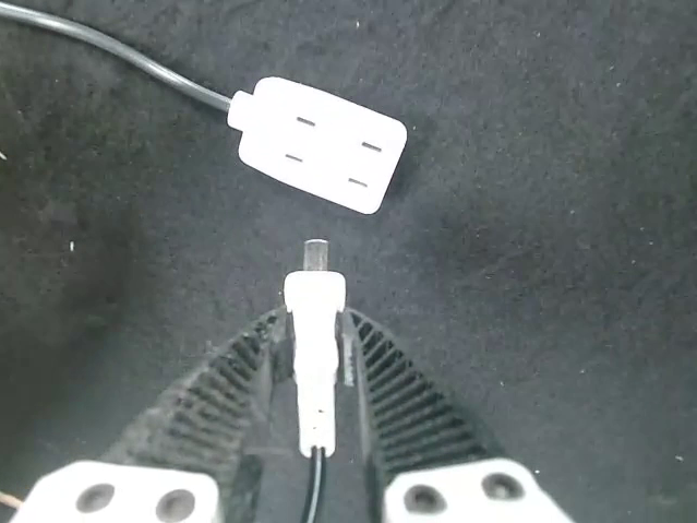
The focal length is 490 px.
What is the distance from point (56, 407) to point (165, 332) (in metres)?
0.061

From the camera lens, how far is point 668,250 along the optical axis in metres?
0.183

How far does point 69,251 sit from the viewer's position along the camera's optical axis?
0.183 m

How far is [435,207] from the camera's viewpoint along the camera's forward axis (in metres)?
0.176

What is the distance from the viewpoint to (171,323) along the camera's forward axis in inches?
7.56

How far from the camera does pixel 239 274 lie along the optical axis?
18.5 centimetres

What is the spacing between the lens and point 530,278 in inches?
7.25

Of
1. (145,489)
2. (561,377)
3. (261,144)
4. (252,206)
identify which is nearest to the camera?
(145,489)

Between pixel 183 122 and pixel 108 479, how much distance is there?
0.124 m

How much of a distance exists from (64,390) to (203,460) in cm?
15.3

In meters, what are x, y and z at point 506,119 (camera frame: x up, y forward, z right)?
(0.047, 0.167, 0.053)

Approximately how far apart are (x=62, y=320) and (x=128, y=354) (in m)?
0.028

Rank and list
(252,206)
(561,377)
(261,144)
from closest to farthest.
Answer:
1. (261,144)
2. (252,206)
3. (561,377)

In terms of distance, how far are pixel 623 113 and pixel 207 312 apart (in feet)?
0.534

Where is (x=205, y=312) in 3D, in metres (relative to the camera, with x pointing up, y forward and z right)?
(-0.020, 0.190, -0.055)

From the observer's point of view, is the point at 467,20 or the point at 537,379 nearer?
the point at 467,20

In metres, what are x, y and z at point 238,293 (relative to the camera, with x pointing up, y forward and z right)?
(-0.012, 0.187, -0.042)

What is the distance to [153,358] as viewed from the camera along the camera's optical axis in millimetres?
197

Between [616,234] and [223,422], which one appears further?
[616,234]

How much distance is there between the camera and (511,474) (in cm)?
7.8

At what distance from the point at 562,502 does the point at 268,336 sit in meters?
0.173

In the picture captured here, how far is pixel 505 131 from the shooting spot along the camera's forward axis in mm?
168
